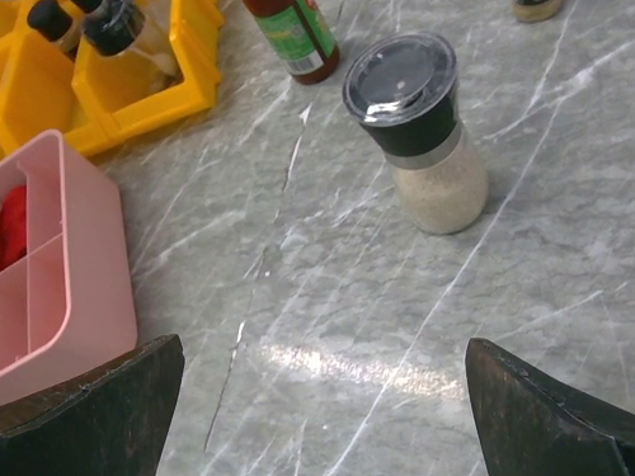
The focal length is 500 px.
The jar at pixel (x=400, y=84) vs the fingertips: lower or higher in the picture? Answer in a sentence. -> The jar at pixel (x=400, y=84) is higher in the picture.
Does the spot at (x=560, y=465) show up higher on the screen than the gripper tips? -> No.
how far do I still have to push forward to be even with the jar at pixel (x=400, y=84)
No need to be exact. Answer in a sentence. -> Looking down the gripper's axis, the fingertips are behind the jar at pixel (x=400, y=84) by 17 cm.
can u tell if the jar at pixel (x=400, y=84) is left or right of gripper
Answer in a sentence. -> To bring the tool in line with the jar at pixel (x=400, y=84), nudge it right.
